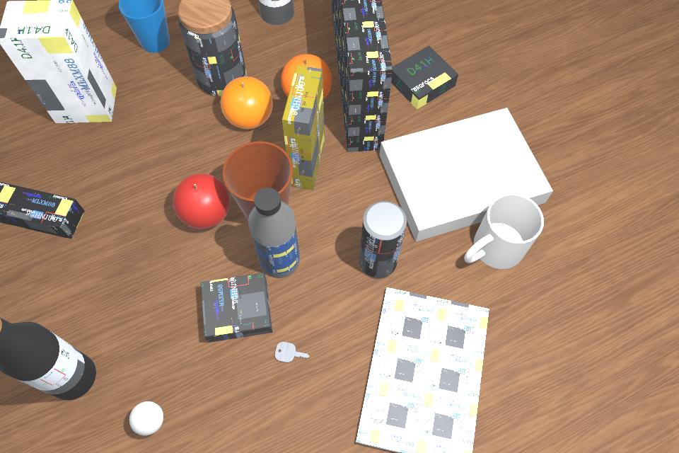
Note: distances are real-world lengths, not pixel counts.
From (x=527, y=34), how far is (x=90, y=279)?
2.650 ft

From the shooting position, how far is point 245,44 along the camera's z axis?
40.30 inches

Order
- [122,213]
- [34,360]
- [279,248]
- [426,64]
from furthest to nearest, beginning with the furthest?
[426,64] > [122,213] > [279,248] > [34,360]

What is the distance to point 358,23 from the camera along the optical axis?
80.0cm

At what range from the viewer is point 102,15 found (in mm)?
1051

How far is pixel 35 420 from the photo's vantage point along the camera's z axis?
0.75 metres

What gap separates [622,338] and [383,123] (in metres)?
0.44

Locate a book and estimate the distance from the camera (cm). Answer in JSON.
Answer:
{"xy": [424, 376], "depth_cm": 76.8}

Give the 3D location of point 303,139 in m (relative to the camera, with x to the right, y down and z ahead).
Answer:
(-0.047, -0.113, 0.783)

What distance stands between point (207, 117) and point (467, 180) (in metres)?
0.42

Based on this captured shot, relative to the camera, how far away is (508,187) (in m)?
0.86

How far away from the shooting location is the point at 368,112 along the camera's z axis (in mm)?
842

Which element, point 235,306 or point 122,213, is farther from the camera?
point 122,213

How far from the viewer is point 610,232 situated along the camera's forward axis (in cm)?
87.2

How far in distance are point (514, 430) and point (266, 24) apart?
75.4cm

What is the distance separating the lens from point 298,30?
1.04 meters

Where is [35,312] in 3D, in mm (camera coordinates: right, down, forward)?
(-411, 116, 813)

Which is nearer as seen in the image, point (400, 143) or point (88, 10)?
point (400, 143)

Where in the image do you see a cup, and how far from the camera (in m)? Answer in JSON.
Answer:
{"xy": [148, 26], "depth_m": 0.952}
